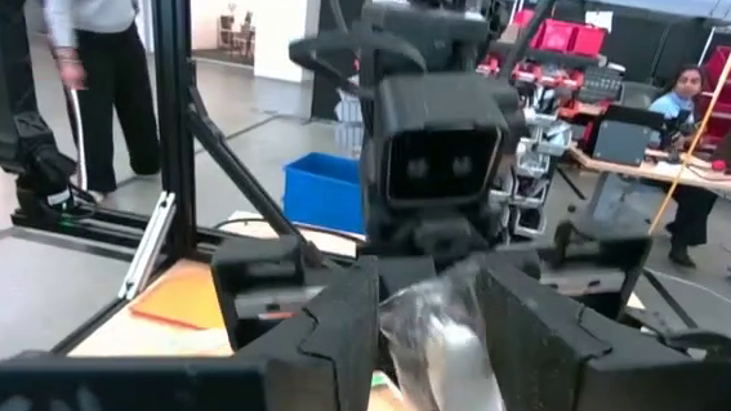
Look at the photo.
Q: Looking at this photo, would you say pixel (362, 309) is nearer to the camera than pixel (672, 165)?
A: Yes.
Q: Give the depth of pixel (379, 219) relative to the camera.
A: Approximately 18.3 centimeters.
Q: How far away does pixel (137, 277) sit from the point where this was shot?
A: Approximately 56.5 centimeters.
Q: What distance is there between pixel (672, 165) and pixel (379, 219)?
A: Approximately 233.8 centimeters.
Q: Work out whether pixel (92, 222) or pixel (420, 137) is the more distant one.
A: Pixel (92, 222).
